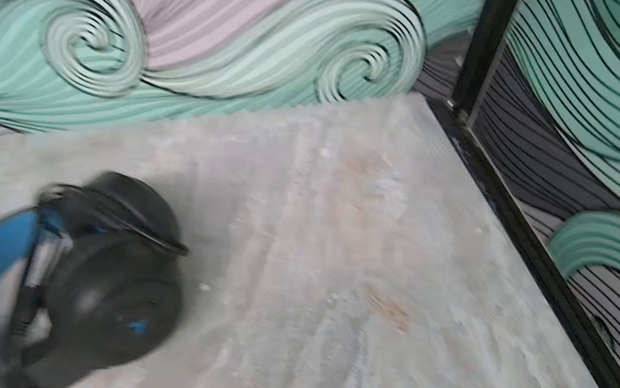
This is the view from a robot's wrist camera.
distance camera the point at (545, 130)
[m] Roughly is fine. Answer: 0.50 m
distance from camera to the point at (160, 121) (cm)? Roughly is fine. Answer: 54 cm
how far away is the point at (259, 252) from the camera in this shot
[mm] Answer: 411 mm
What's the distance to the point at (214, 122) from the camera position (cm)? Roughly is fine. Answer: 55 cm
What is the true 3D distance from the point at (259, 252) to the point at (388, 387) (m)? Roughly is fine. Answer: 0.17 m
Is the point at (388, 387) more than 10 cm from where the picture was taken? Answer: Yes
